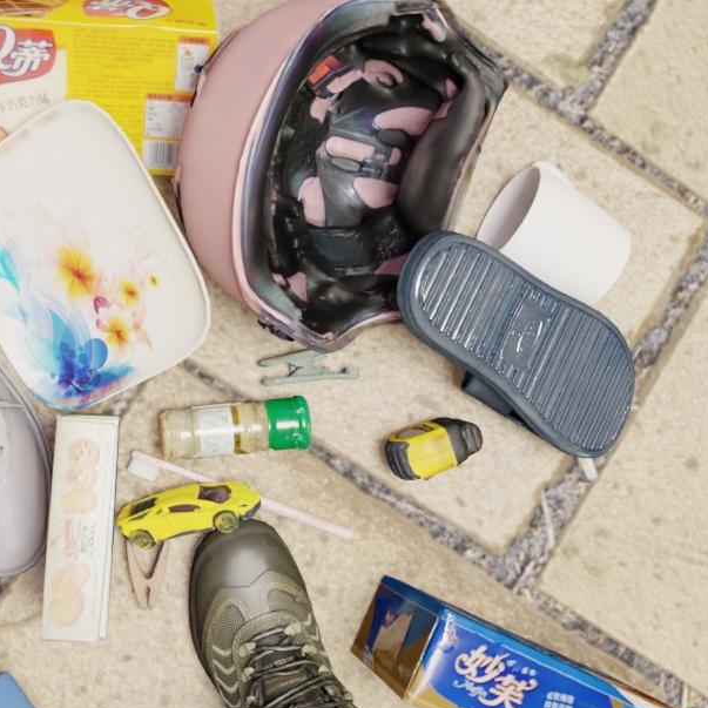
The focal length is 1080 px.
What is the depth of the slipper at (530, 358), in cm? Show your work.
Edge pixels: (401, 271), (629, 412)
True size across the line of sight: about 19.7 cm
Size in the image = sqrt((629 - 401)^2 + (412 - 271)^2) = 268 px
Depth = focal length * true size / size in the image = 1080 * 19.7 / 268 = 79.4 cm
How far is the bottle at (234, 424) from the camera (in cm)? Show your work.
Edge pixels: (160, 435), (310, 421)
True size across the line of sight: about 11.3 cm
Size in the image = sqrt((310 - 160)^2 + (435 - 421)^2) = 151 px
Depth = focal length * true size / size in the image = 1080 * 11.3 / 151 = 80.8 cm
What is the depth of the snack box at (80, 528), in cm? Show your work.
Edge pixels: (90, 414), (72, 640)
True size across the line of sight: about 15.5 cm
Size in the image = sqrt((90 - 72)^2 + (640 - 414)^2) = 227 px
Depth = focal length * true size / size in the image = 1080 * 15.5 / 227 = 73.7 cm
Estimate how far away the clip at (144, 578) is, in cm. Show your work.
Edge pixels: (167, 541), (142, 609)
True size across the line of sight: about 5.4 cm
Size in the image = sqrt((167 - 142)^2 + (609 - 541)^2) = 72 px
Depth = focal length * true size / size in the image = 1080 * 5.4 / 72 = 81.0 cm
